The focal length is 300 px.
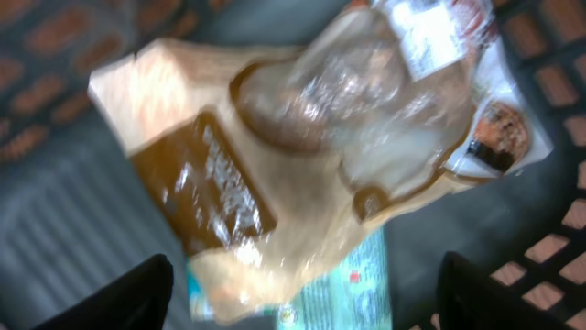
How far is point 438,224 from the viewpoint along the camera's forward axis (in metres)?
0.202

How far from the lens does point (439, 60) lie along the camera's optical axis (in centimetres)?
16.6

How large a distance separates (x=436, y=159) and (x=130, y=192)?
0.195m

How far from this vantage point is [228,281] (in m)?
0.163

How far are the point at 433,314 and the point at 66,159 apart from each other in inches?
10.15

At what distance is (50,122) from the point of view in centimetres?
16.6

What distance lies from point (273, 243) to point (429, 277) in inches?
4.79

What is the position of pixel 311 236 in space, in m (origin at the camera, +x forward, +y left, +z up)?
(0.152, -0.009, -0.036)

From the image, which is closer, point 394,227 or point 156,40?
point 156,40

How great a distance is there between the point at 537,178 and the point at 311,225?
0.161 meters

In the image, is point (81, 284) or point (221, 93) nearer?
point (221, 93)

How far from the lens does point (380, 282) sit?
0.171 metres

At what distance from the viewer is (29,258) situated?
0.649 feet

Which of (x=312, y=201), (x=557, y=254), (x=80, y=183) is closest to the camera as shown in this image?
(x=312, y=201)

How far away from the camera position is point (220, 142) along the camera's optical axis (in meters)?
0.146

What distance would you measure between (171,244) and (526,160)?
0.240 metres

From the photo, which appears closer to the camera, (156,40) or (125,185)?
(156,40)

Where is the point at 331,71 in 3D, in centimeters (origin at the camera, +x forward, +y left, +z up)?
(16.1, -2.0, 5.1)

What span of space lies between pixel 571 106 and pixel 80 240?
1.047 ft

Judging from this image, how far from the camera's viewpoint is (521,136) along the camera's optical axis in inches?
7.15

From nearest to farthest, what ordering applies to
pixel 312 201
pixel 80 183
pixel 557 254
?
pixel 312 201 → pixel 557 254 → pixel 80 183

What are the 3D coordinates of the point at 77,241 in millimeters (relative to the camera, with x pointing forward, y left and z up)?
(199, 147, -51)

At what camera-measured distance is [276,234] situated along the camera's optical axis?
15.0cm
